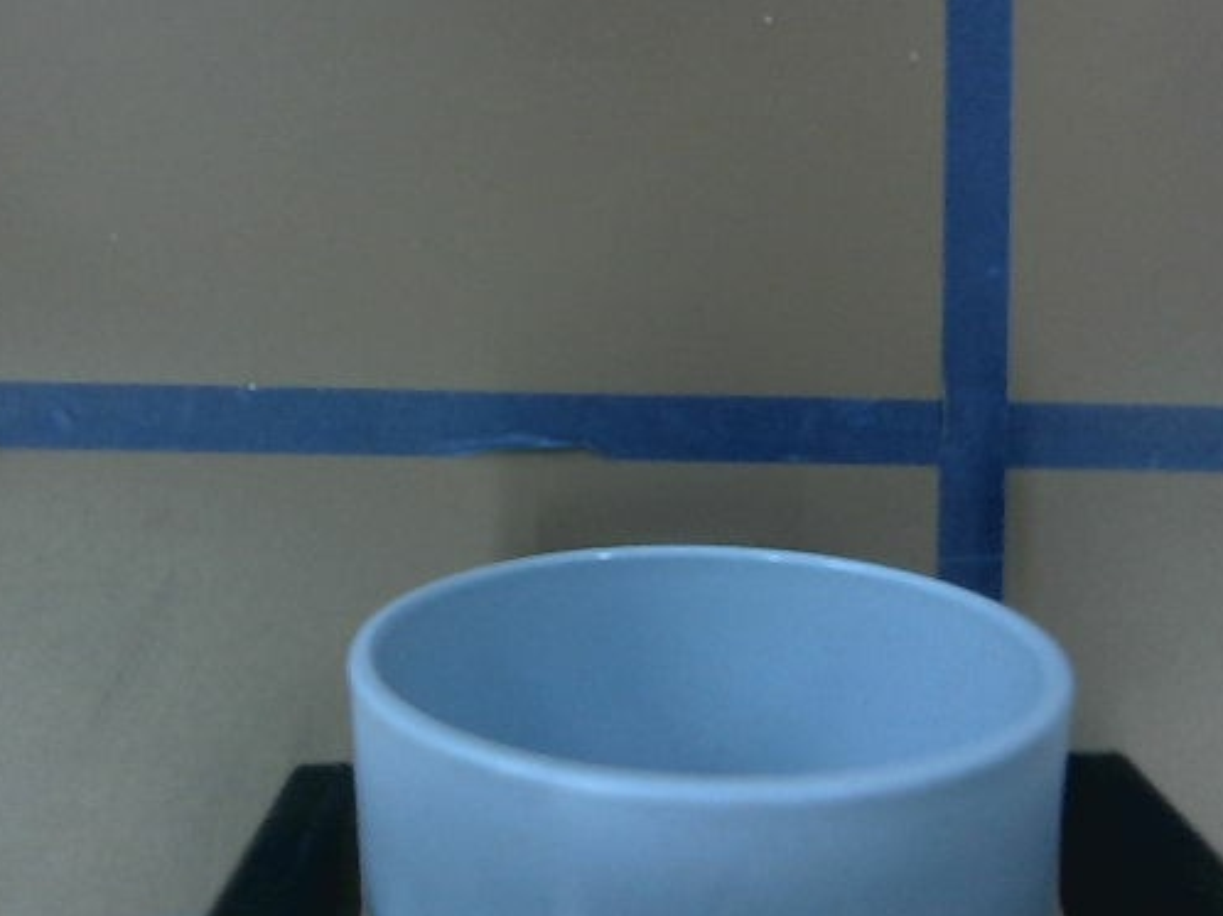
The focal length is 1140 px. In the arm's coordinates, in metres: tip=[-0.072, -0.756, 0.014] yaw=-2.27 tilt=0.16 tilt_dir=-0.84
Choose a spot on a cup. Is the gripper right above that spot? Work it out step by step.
Cup: at (637, 752)
Spot straight below the gripper: (701, 784)
Offset right in the image: about -0.009 m
Offset up in the image: about 0.005 m
Image right, in the arm's axes = (cos(yaw), sin(yaw)) = (cos(-2.27), sin(-2.27)) = (-0.644, -0.765)
Image up, in the arm's axes = (-sin(yaw), cos(yaw)) = (0.765, -0.644)
Move = offset right * image right + offset up * image up = -0.009 * (-0.644, -0.765) + 0.005 * (0.765, -0.644) = (0.010, 0.004) m
New position = tip + move = (-0.072, -0.756) + (0.010, 0.004) = (-0.062, -0.752) m
Length of the move = sqrt(0.010^2 + 0.004^2) = 0.011 m
Lined up (within 0.02 m)? 0.011 < 0.02, so yes
